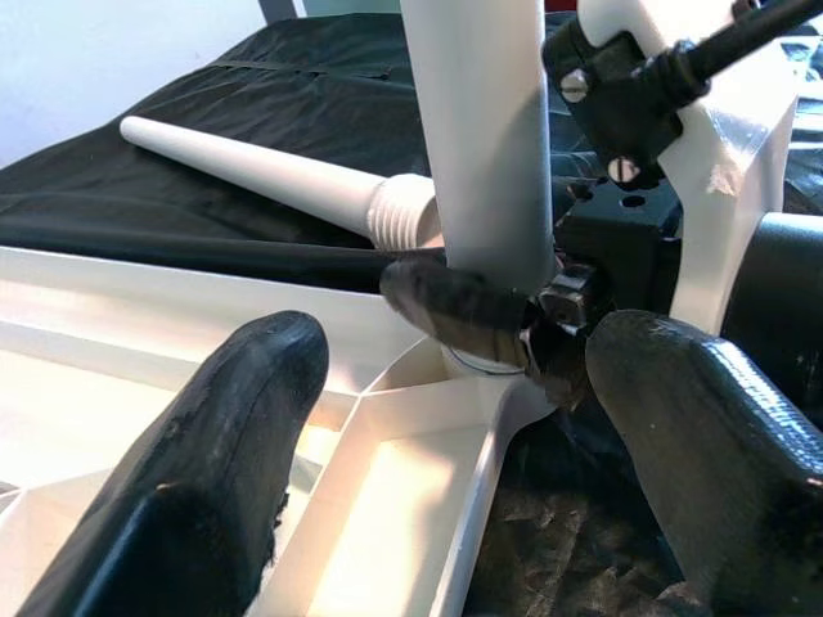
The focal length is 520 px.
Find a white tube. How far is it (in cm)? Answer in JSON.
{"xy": [472, 48], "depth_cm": 11.8}
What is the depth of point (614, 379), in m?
0.089
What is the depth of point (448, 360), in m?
0.186
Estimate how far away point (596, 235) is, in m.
0.120
